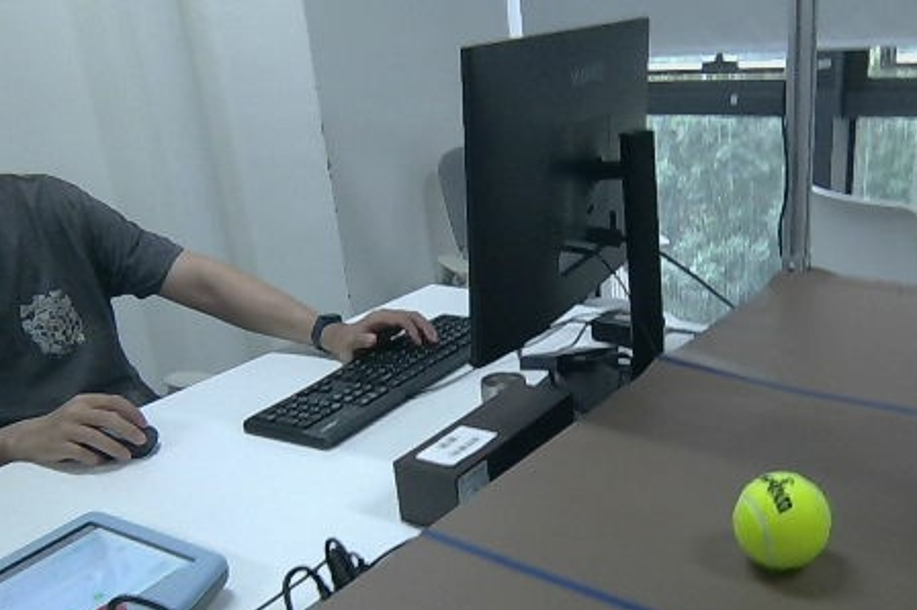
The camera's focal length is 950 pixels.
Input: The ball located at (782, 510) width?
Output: 66 mm.
